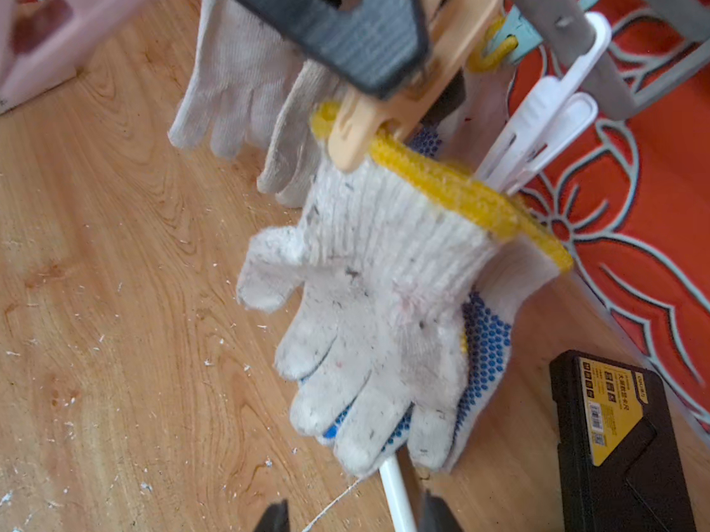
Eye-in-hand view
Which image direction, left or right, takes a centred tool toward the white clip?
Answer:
right
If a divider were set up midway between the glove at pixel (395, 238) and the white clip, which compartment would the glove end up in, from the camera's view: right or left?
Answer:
left
